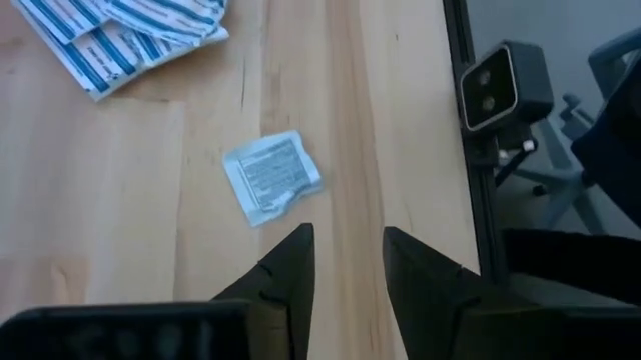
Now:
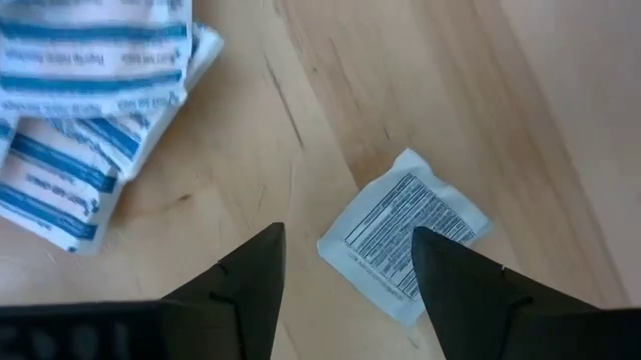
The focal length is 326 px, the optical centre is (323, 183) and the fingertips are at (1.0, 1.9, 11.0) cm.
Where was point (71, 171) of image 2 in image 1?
[113, 56]
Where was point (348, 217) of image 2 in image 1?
[247, 149]
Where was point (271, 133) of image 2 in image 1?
[229, 92]
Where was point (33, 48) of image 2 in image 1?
out of view
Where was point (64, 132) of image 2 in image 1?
[123, 37]
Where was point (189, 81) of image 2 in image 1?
[203, 41]
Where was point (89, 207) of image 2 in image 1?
[112, 75]
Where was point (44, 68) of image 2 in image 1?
[136, 6]
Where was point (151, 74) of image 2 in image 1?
[186, 31]
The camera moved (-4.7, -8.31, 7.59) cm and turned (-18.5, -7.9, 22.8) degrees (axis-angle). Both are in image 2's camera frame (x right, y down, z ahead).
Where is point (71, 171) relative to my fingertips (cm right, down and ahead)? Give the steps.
Same point in image 1: (113, 56)
Lens distortion: small
With the camera's turn undone = (113, 56) rotated by (18.5, 7.9, -22.8) degrees = (92, 32)
Parallax in y = 32 − 171 = -139 px
Pixels from centre = 32 − 183 = -151 px
Depth = (focal length × move down − pixels from centre × move ahead) ÷ parallax = (326 × (-8.31) − (-151) × 7.59) ÷ (-139) = (-2709.06 − (-1146.09)) ÷ (-139) = -1562.97 ÷ (-139) = 11.2 cm
Right of the camera = (x − centre x) × depth ÷ focal length = (71 − 323) × 11.2 ÷ 326 = -8.7 cm
Down from the camera = (y − centre y) × depth ÷ focal length = (171 − 183) × 11.2 ÷ 326 = -0.4 cm
From the fingertips = (right, down, depth) − fingertips = (-8.7, -0.4, 11.2) − (1.0, 1.9, 11.0) = (-9.7, -2.3, 0.2) cm
Would closing now pinch that exact spot? no
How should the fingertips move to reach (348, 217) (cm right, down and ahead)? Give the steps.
Same point in image 1: (247, 149)
Lens distortion: small
With the camera's turn undone = (247, 149) rotated by (18.5, 7.9, -22.8) degrees = (260, 66)
Parallax in y = 66 − 217 = -151 px
Pixels from centre = 66 − 183 = -117 px
Depth = (focal length × move down − pixels from centre × move ahead) ÷ parallax = (326 × (-8.31) − (-117) × 7.59) ÷ (-151) = (-2709.06 − (-888.03)) ÷ (-151) = -1821.03 ÷ (-151) = 12.1 cm
Right of the camera = (x − centre x) × depth ÷ focal length = (348 − 323) × 12.1 ÷ 326 = 0.9 cm
Down from the camera = (y − centre y) × depth ÷ focal length = (217 − 183) × 12.1 ÷ 326 = 1.3 cm
From the fingertips = (right, down, depth) − fingertips = (0.9, 1.3, 12.1) − (1.0, 1.9, 11.0) = (-0.1, -0.6, 1.1) cm
Would closing now pinch that exact spot? maybe
